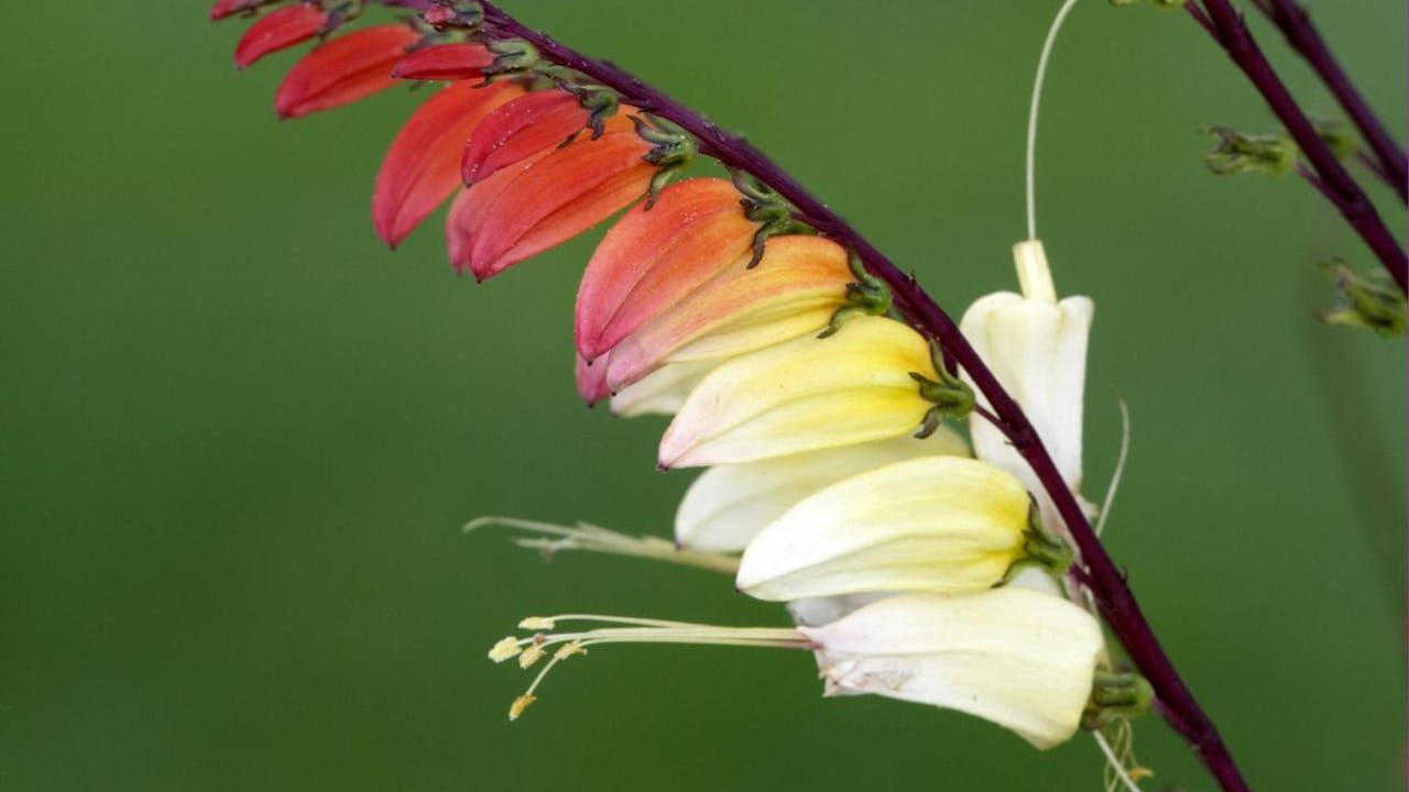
Input: From where this photo was taken, how far away is the red flower bud @ column 547, row 200? Report lengths in cm.
Output: 18.1 centimeters
Input: Need depth of the white stamen thread @ column 630, row 636 from the camera. Report lengths in cm.
Output: 19.3 centimeters
Input: Depth estimate for the white tubular flower @ column 899, row 532, please. Report lengths in cm.
Output: 18.2 centimeters
Input: what is distance of point column 570, row 128 to the camera
Report lengths in cm.
Output: 17.7 centimeters
